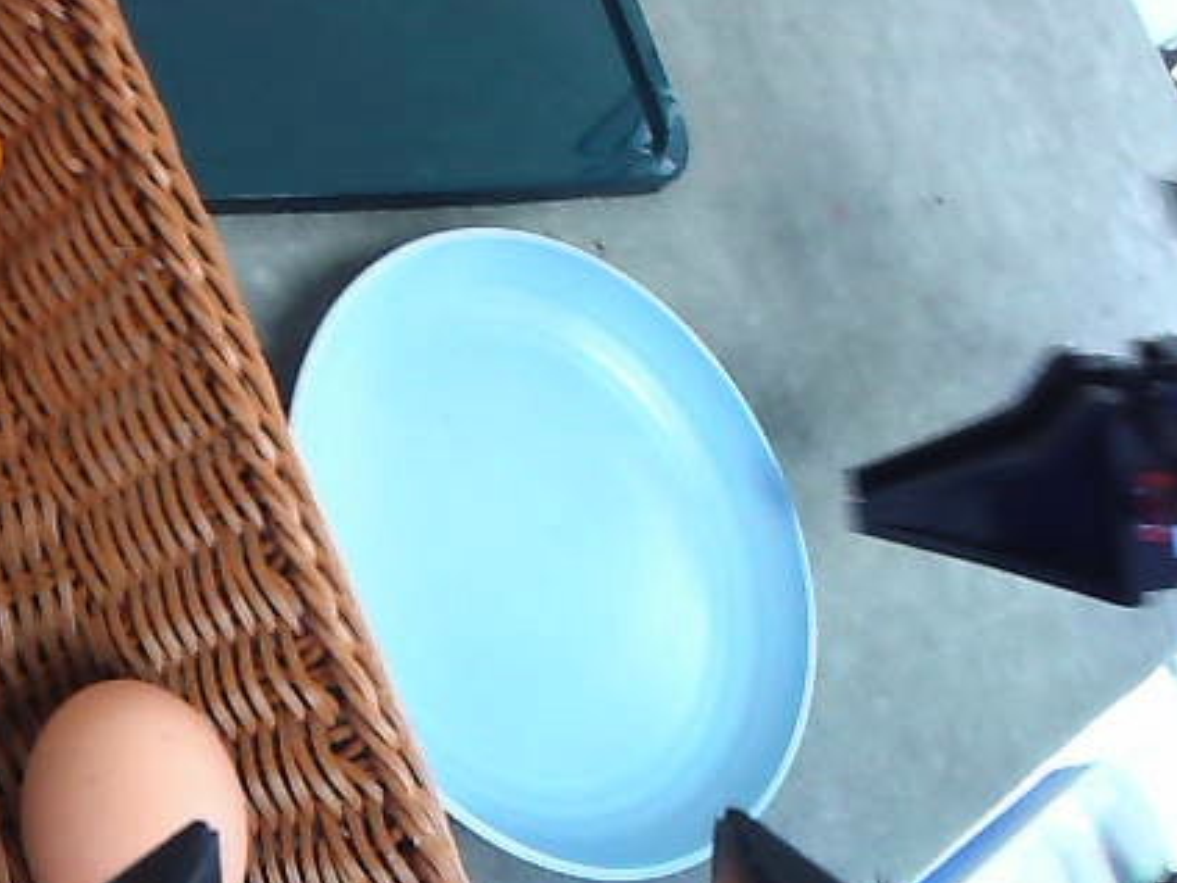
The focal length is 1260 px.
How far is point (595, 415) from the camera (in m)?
0.434
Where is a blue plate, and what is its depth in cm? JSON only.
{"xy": [562, 551], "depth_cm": 40.6}
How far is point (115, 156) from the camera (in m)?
0.283
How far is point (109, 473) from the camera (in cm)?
29.2
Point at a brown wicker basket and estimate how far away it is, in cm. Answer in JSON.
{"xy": [204, 437], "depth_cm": 28.1}
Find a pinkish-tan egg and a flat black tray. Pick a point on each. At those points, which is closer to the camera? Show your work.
Pinkish-tan egg: pixel (123, 784), depth ~ 25.3 cm
Flat black tray: pixel (365, 23), depth ~ 41.8 cm
Comparison: 25.3 < 41.8
Answer: pinkish-tan egg
